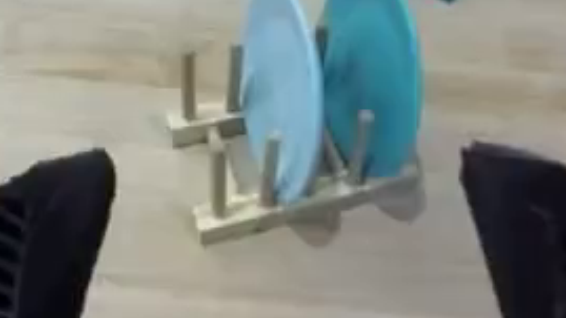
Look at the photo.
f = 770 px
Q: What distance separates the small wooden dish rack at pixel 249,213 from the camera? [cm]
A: Its depth is about 40.7 cm.
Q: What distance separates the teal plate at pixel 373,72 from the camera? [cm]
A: Its depth is about 39.3 cm.
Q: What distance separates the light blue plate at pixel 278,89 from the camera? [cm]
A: Its depth is about 39.5 cm.
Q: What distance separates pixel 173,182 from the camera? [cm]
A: Its depth is about 43.6 cm.
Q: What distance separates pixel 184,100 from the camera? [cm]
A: Its depth is about 42.8 cm.
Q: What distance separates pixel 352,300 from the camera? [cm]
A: Its depth is about 39.8 cm.
